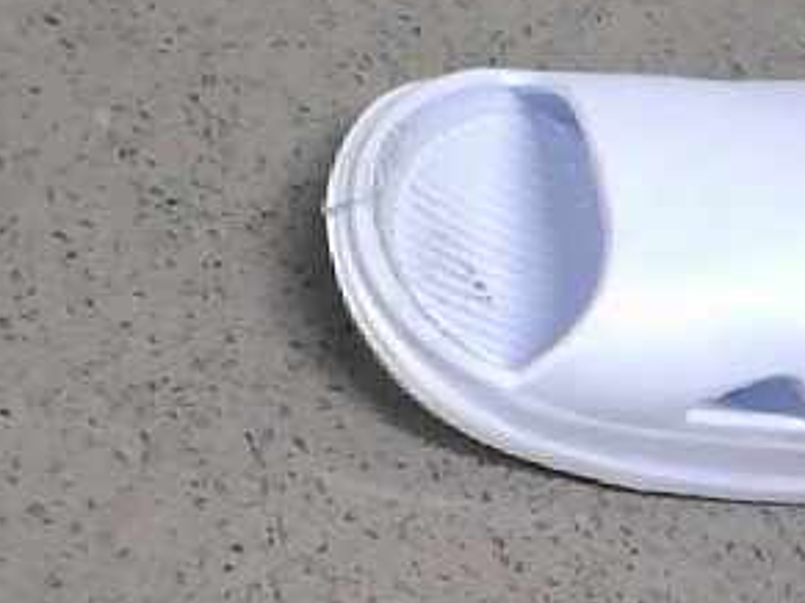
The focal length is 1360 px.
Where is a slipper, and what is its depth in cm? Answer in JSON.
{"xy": [709, 289], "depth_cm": 25.9}
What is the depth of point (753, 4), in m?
0.39
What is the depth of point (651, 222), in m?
0.26
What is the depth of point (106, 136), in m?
0.28
